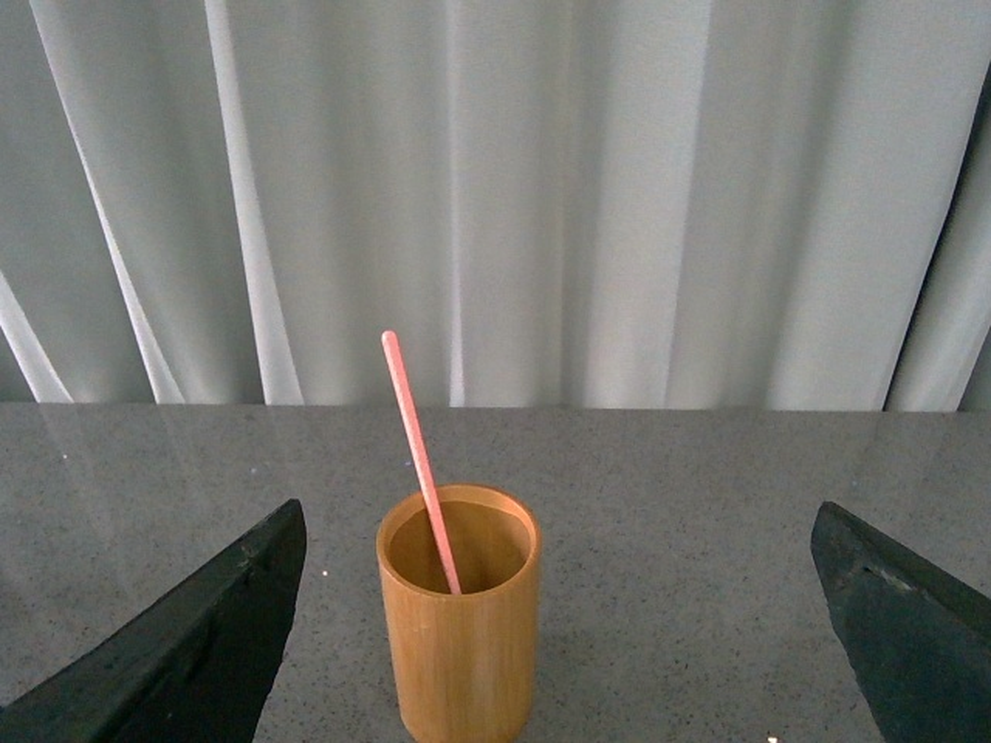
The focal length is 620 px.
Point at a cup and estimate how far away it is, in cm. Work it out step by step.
Position in the image: (462, 649)
Edges: (386, 613), (536, 613)
Size in the image = 536 − 386 = 150 px
True size ≈ 7.5 cm
Distance from the camera = focal length × true size / size in the image = 620 × 7.5 / 150 = 31.0 cm
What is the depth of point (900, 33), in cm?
47.6
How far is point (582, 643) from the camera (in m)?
0.403
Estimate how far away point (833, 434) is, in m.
0.607
